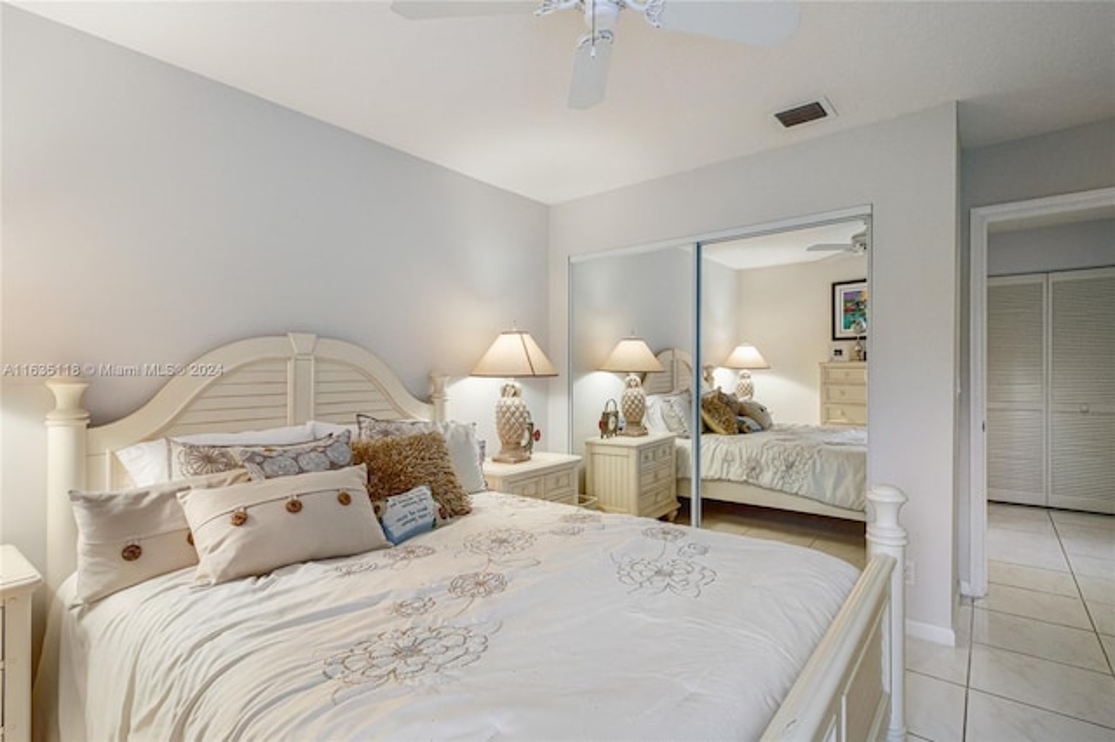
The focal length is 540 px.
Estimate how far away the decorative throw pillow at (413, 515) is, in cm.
190.1
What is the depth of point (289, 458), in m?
1.843
